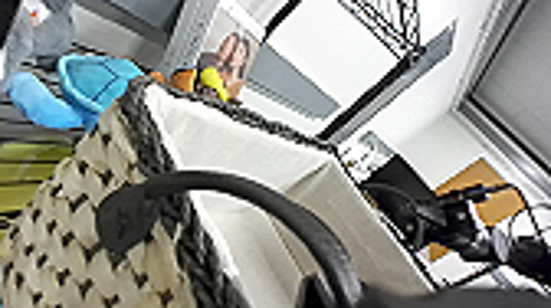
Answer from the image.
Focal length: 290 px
- what depth is pixel <546, 34> at
(Unit: cm) Tell me briefly.
- Around 203.8 centimetres.
- From this vantage point, how far off is pixel <454, 132>, in cm? Tell me briefly.
- Around 364.6 centimetres.
- Judging from the image, how far is pixel <172, 18> from pixel <260, 103>, in cm? Answer in a sentence.
- My estimate is 54.5 centimetres.
- Who's farther from the camera here, pixel <260, 103> or pixel <208, 14>? Tell me briefly.
- Looks like pixel <260, 103>.
- Depth of pixel <172, 18> from the viewer, in cm? Tell me briefly.
- 57.6 centimetres from the camera.
- From where this photo was taken, how far away is pixel <542, 99>, in cm? Answer in a sentence.
- The depth is 259.0 centimetres.
- For this image, determine the depth of pixel <168, 31>. (Unit: cm) Tell me briefly.
- 59.5 centimetres.
